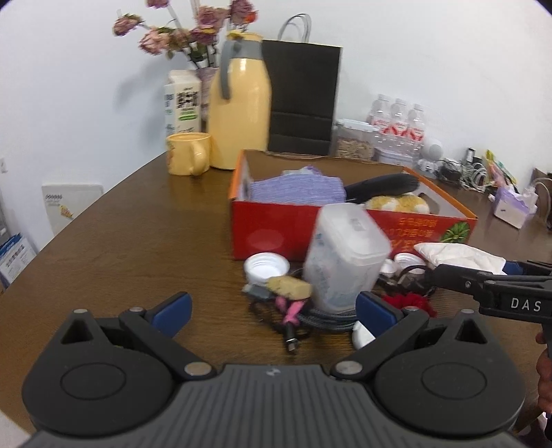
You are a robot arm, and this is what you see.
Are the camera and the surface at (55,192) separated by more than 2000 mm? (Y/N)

N

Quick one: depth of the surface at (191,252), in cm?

From the lens, the surface at (191,252) is about 28.7 cm away.

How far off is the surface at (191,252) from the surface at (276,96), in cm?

A string stretched from the surface at (276,96) to the surface at (191,252) would measure 48.7 cm.

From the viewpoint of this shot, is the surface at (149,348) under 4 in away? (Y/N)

Y

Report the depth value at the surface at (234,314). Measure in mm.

The z-distance from the camera to the surface at (234,314) is 216 mm.

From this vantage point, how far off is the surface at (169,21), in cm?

The estimated depth of the surface at (169,21) from the camera is 54.6 cm.

